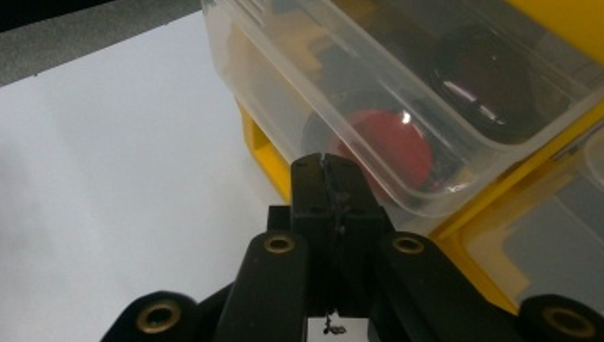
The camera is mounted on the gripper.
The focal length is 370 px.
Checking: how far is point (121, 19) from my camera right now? 1.158 meters
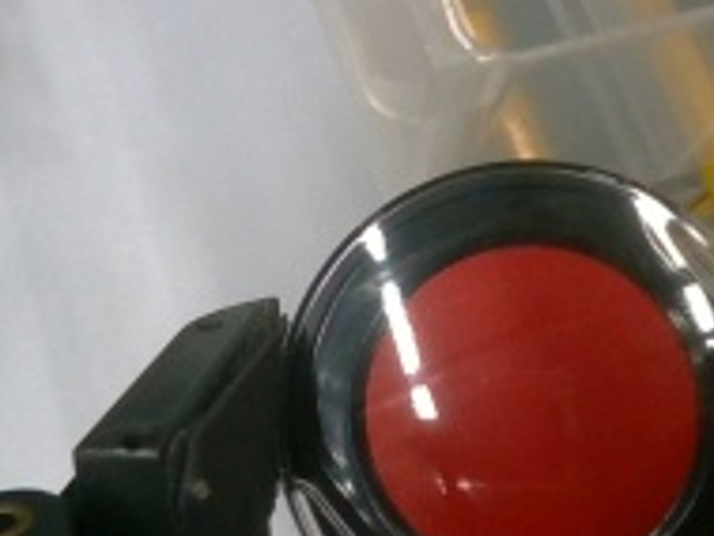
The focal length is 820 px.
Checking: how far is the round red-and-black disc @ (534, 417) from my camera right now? 0.080 meters
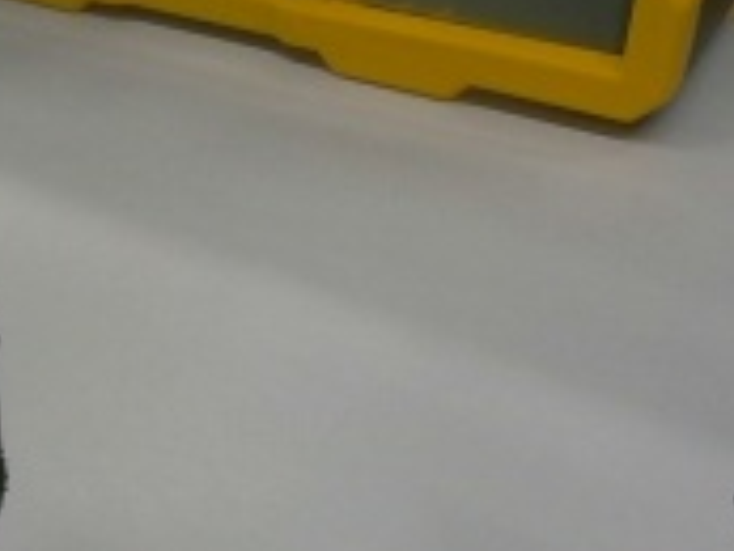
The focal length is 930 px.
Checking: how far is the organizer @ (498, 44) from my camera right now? 0.332 meters
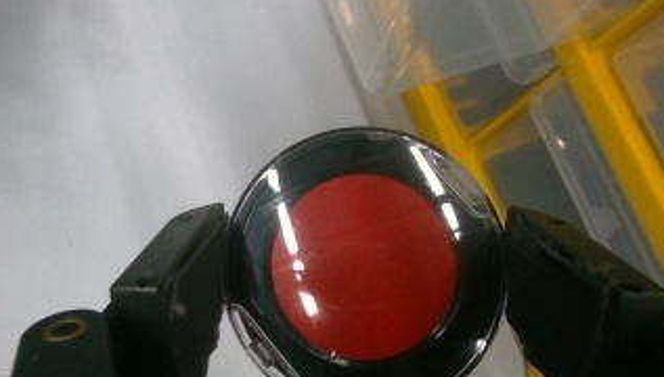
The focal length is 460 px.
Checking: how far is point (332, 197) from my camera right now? 0.085 meters
